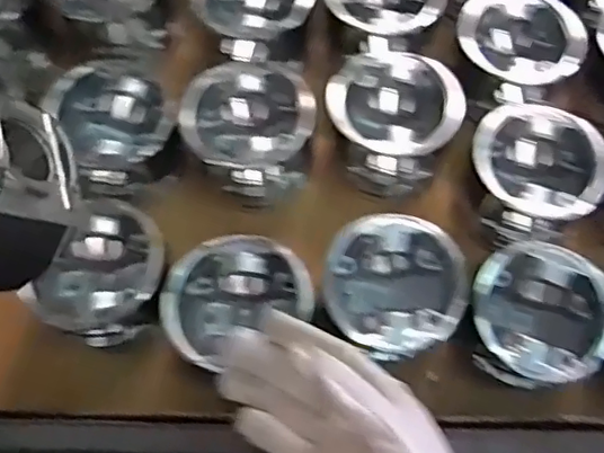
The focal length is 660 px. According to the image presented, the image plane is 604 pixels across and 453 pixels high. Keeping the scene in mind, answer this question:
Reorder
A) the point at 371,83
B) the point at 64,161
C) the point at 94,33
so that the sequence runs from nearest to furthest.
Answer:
the point at 64,161, the point at 371,83, the point at 94,33

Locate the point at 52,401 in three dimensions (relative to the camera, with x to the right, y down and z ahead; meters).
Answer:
(-0.225, 0.158, 0.622)

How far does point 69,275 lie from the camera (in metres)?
0.588

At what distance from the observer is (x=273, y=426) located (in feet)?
1.229

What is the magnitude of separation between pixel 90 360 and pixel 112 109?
0.232 metres

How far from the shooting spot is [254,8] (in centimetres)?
68.7

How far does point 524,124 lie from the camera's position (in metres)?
0.588

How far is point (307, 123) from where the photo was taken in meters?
0.584

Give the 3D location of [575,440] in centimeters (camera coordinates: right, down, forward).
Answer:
(18.2, 14.2, 43.4)

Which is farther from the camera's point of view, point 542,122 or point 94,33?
point 94,33

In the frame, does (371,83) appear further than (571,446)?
Yes

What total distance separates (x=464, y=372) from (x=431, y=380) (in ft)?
0.103

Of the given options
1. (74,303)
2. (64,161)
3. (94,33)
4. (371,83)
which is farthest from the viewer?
(94,33)

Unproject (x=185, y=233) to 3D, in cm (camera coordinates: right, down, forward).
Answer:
(-11.2, 0.7, 65.3)

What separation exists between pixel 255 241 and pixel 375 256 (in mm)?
104

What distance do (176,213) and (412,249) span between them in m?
0.245

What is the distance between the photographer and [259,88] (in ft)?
2.013

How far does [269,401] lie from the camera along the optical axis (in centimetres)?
38.1

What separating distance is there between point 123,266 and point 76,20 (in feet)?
0.846

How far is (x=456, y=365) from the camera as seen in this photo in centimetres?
58.9

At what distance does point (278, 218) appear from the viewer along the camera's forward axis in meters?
0.650

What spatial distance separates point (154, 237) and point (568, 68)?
1.339ft

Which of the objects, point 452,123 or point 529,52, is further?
point 529,52
